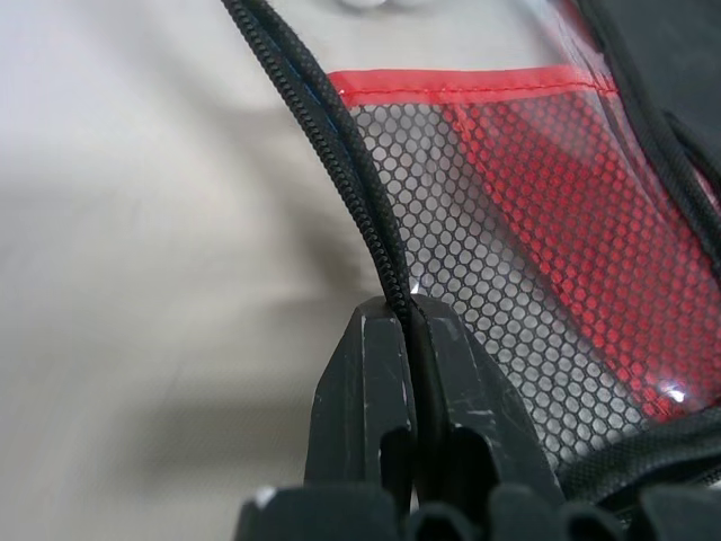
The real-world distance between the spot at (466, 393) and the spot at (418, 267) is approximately 4.7 centimeters.
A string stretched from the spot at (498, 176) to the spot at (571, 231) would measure 2.6 centimeters.
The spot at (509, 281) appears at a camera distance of 11.3 centimeters.
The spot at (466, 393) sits 6.5 centimeters from the camera.
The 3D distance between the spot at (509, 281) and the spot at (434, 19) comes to 10.1 centimeters.
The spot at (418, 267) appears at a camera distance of 10.7 centimeters.
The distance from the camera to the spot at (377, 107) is 11.9 centimeters.
